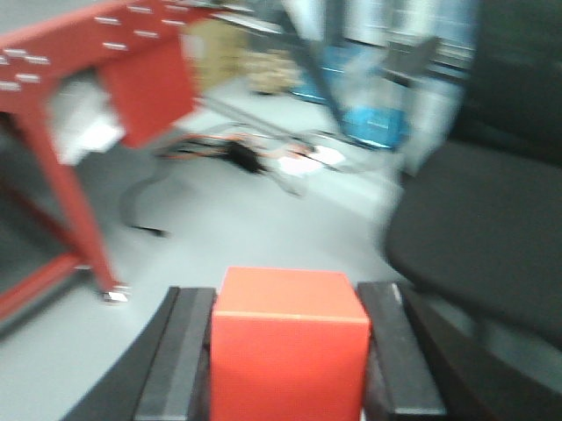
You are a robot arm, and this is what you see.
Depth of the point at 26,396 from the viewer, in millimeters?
~1111 mm
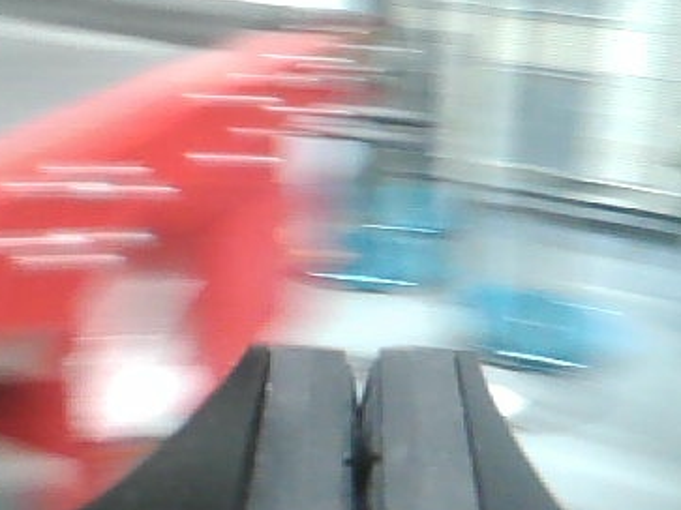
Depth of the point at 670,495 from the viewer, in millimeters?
~1824 mm
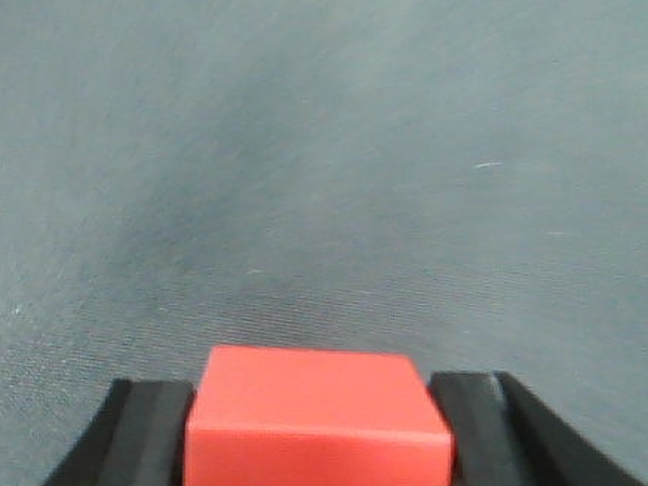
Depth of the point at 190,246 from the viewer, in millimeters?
~298 mm
